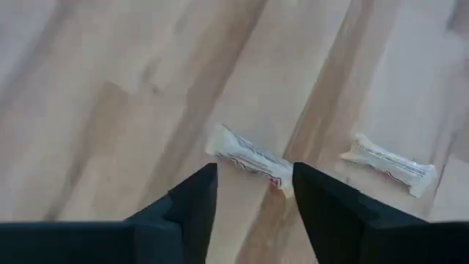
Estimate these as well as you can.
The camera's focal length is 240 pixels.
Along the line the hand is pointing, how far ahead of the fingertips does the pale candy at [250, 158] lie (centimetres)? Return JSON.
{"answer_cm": 8.8}
